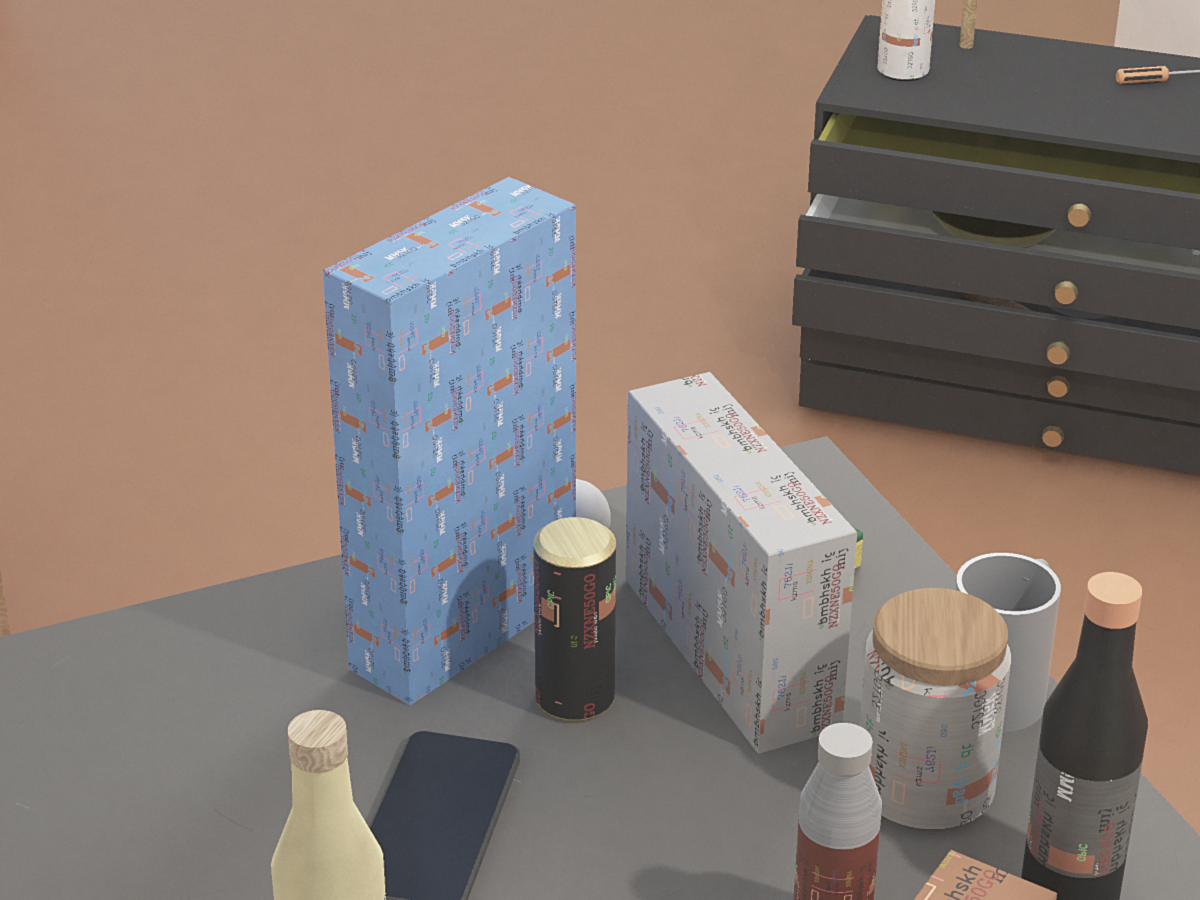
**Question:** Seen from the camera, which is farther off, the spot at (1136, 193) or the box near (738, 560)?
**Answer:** The spot at (1136, 193)

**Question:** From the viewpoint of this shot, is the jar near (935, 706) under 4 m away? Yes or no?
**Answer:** Yes

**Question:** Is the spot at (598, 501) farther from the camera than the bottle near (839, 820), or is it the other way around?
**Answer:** The spot at (598, 501)

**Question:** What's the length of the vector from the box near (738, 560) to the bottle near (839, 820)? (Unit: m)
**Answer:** Approximately 0.23 m

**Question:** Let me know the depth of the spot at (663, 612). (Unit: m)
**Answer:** Approximately 1.71 m

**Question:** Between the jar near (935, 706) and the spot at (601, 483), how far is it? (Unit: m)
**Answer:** Approximately 1.66 m

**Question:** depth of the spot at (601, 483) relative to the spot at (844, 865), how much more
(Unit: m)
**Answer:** Approximately 1.72 m

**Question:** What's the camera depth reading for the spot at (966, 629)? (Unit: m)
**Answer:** Approximately 1.50 m

